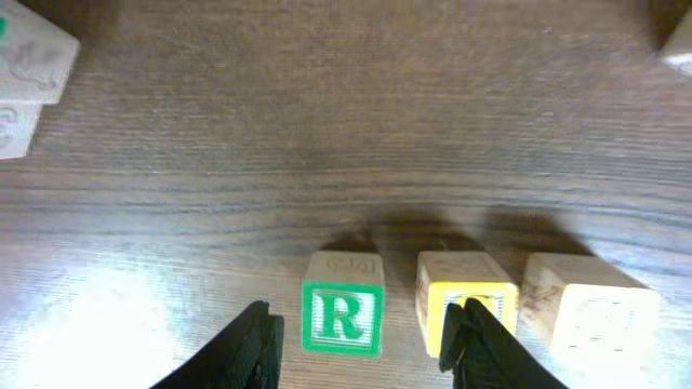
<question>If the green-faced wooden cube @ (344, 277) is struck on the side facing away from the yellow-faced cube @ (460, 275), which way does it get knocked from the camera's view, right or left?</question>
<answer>right</answer>
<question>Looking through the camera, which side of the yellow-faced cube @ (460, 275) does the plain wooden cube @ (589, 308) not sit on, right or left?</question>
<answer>left</answer>
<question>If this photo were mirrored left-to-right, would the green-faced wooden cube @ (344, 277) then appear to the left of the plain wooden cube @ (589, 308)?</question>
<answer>no</answer>
